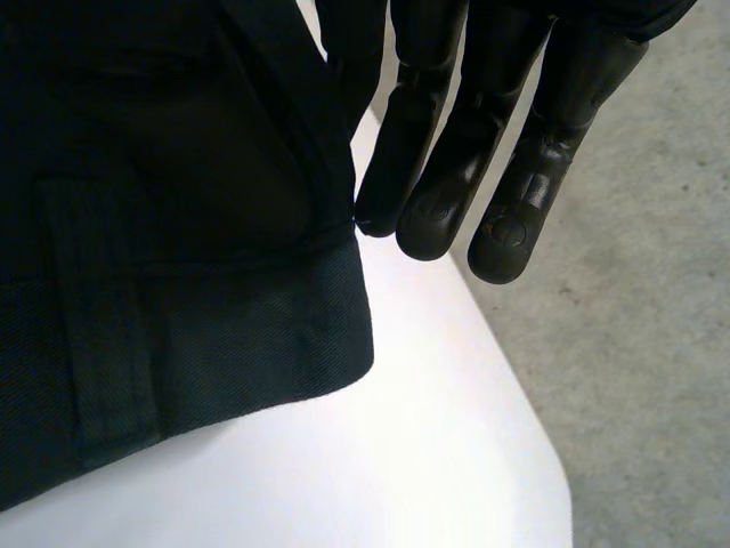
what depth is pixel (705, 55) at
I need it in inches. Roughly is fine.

17 inches

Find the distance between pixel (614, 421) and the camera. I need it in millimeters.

562 millimeters

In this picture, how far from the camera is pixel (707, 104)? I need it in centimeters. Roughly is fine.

45 centimeters

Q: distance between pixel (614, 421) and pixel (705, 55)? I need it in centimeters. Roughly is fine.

42 centimeters

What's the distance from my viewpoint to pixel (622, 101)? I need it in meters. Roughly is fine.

0.48 meters

